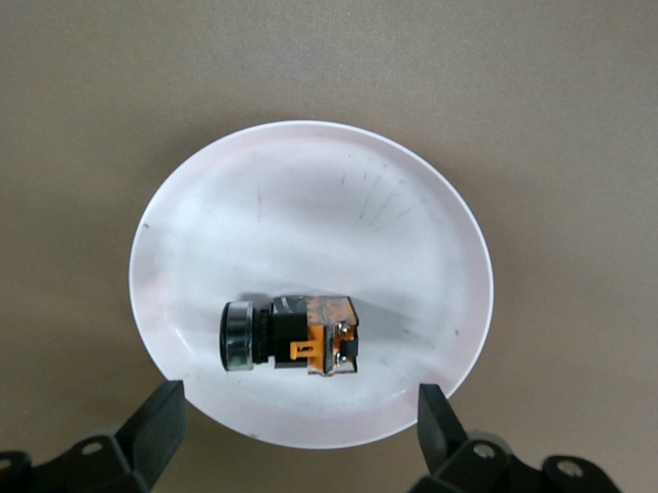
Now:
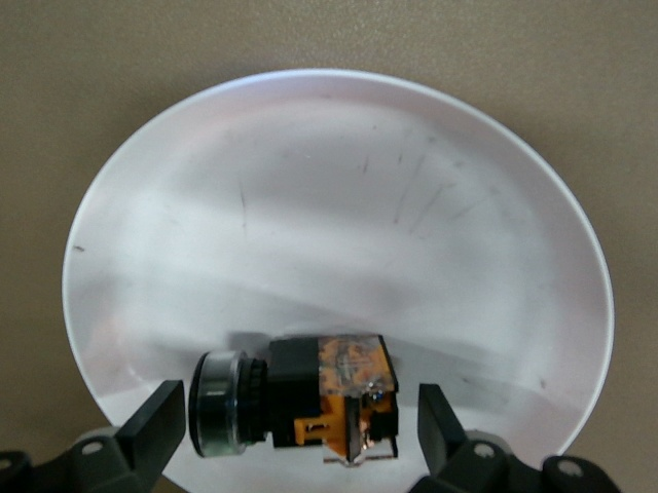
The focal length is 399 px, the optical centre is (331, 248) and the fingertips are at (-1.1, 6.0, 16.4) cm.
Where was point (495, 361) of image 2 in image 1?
[423, 315]
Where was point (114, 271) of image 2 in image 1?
[166, 245]
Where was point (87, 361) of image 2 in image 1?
[139, 307]
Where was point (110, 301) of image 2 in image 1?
[160, 265]
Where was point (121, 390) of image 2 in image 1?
[159, 331]
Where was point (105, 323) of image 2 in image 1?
[154, 280]
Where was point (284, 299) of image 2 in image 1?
[282, 268]
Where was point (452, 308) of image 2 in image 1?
[396, 277]
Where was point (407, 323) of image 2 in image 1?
[366, 287]
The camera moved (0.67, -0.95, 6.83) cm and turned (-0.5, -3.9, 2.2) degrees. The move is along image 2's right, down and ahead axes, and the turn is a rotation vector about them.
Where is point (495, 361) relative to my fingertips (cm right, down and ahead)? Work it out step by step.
Match in image 1: (423, 315)
Lens distortion: small
With the camera's turn undone = (423, 315) rotated by (0.5, 3.9, -2.2) degrees = (454, 308)
Parallax in y = 308 - 361 = -53 px
Pixels from centre = 308 - 248 = 60 px
Depth = (focal length * move down - pixels from centre * move ahead) / parallax = (399 * (-0.95) - 60 * 6.83) / (-53) = (-379.05 - 409.8) / (-53) = -788.85 / (-53) = 14.9 cm
Right of the camera = (x - centre x) * depth / focal length = (495 - 331) * 14.9 / 399 = 6.1 cm
Down from the camera = (y - centre y) * depth / focal length = (361 - 248) * 14.9 / 399 = 4.2 cm
From the fingertips = (right, down, depth) - fingertips = (6.1, 4.2, 14.9) - (-1.1, 6.0, 16.4) = (7.2, -1.8, -1.5) cm
Is that point where the fingertips would close? no
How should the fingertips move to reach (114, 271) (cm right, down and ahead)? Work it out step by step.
Match in image 1: (166, 245)
Lens distortion: small
With the camera's turn undone = (166, 245) rotated by (0.5, 3.9, -2.2) degrees = (197, 247)
Parallax in x = 197 - 114 = 83 px
Pixels from centre = 197 - 331 = -134 px
Depth = (focal length * move right - pixels from centre * move ahead) / parallax = (399 * 0.67 - (-134) * 6.83) / 83 = (267.33 - (-915.22)) / 83 = 1182.55 / 83 = 14.2 cm
Right of the camera = (x - centre x) * depth / focal length = (114 - 331) * 14.2 / 399 = -7.7 cm
Down from the camera = (y - centre y) * depth / focal length = (271 - 248) * 14.2 / 399 = 0.8 cm
From the fingertips = (right, down, depth) - fingertips = (-7.7, 0.8, 14.2) - (-1.1, 6.0, 16.4) = (-6.6, -5.2, -2.2) cm
Is that point where the fingertips would close? no
